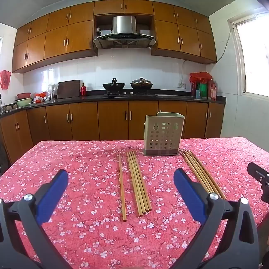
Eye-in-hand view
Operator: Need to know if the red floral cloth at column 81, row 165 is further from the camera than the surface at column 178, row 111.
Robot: No
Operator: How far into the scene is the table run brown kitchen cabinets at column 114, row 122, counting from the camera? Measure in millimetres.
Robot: 1570 millimetres.
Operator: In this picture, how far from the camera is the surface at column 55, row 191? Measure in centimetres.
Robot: 7.6 centimetres.
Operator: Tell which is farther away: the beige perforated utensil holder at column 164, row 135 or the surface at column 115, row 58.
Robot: The more distant is the surface at column 115, row 58.
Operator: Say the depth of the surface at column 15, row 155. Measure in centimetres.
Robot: Maybe 110.6 centimetres.
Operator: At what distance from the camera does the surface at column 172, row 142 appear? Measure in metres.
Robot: It's 0.432 metres away.
